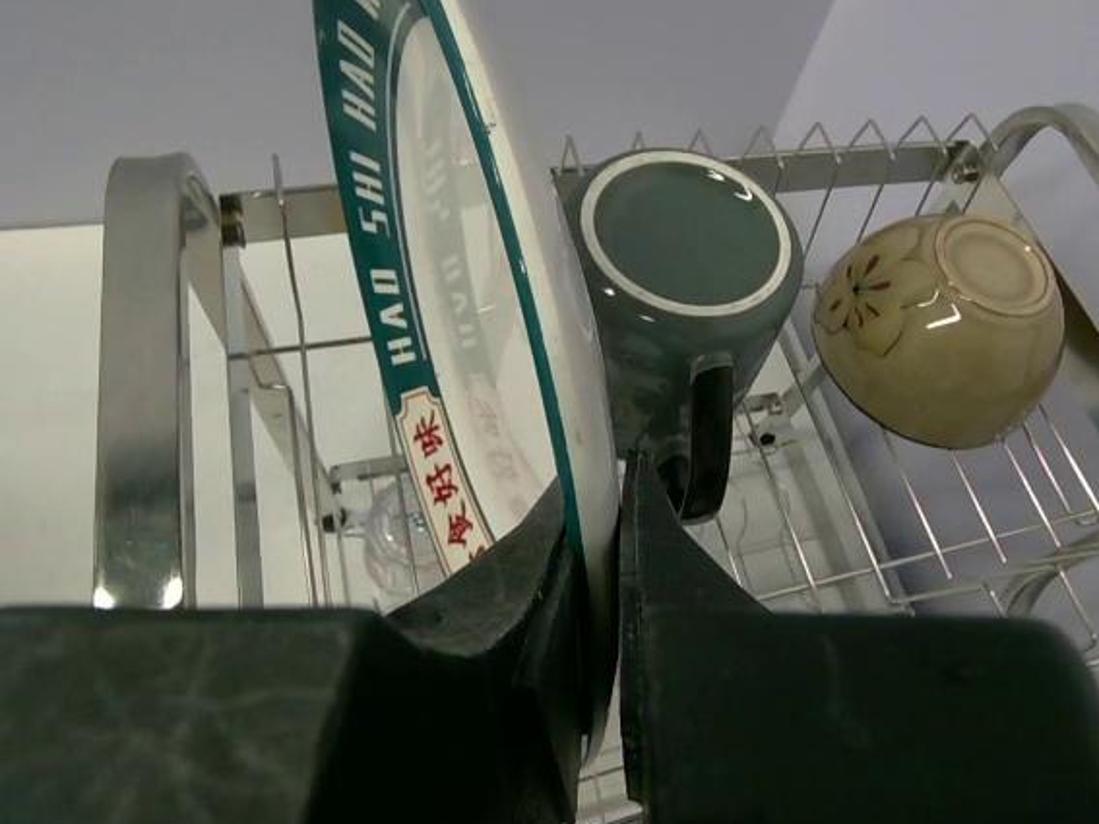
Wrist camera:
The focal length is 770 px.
Question: If this picture were projected onto a screen, which side would the beige bowl @ x=941, y=313 be on for the audience in front: left or right?
Answer: Right.

Question: If something struck the beige bowl @ x=941, y=313 on its right as seen in the photo, would the beige bowl @ x=941, y=313 move toward the middle or the edge of the frame?
Answer: The middle.

